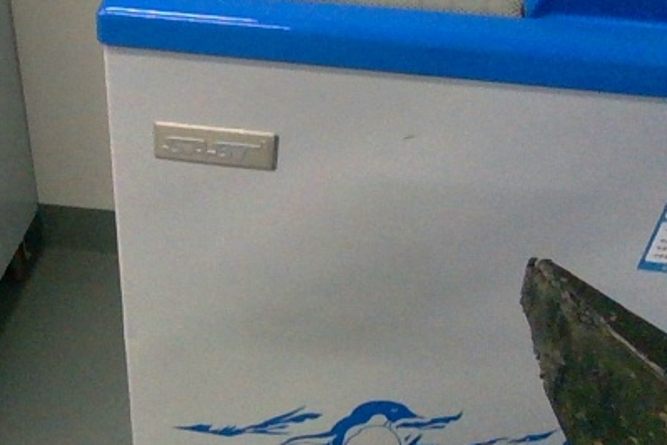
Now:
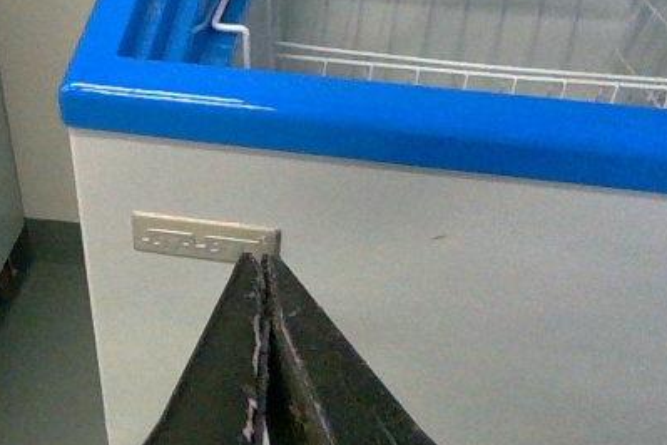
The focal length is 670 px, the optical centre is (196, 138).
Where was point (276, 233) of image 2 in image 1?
[275, 137]
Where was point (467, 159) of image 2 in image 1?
[431, 64]
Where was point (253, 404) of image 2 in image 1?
on the gripper
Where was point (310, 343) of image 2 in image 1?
on the gripper
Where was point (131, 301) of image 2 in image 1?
[152, 209]
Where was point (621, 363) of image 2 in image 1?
[568, 251]
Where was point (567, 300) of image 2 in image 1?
[520, 192]
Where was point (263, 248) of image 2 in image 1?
[263, 152]
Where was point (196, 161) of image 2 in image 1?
[210, 73]
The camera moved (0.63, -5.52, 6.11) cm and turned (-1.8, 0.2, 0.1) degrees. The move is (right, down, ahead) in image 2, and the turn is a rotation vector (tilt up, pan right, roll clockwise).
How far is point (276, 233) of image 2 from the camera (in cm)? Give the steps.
Match in image 1: (275, 137)
Lens distortion: small
Without the rotation = (275, 137) rotated by (1.8, -0.2, -0.1) degrees = (273, 116)
Disparity in y = 116 - 233 = -117 px
Pixels from centre = 116 - 138 = -22 px
Depth = (focal length × move down - pixels from centre × move ahead) / disparity = (670 × (-5.52) - (-22) × 6.11) / (-117) = (-3698.4 - (-134.42)) / (-117) = -3563.98 / (-117) = 30.5 cm
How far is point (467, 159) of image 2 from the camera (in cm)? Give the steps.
Match in image 1: (431, 64)
Lens distortion: small
Without the rotation = (431, 64) rotated by (1.8, -0.2, -0.1) degrees = (429, 42)
Disparity in y = 42 - 159 = -117 px
Pixels from centre = 42 - 138 = -96 px
Depth = (focal length × move down - pixels from centre × move ahead) / disparity = (670 × (-5.52) - (-96) × 6.11) / (-117) = (-3698.4 - (-586.56)) / (-117) = -3111.84 / (-117) = 26.6 cm
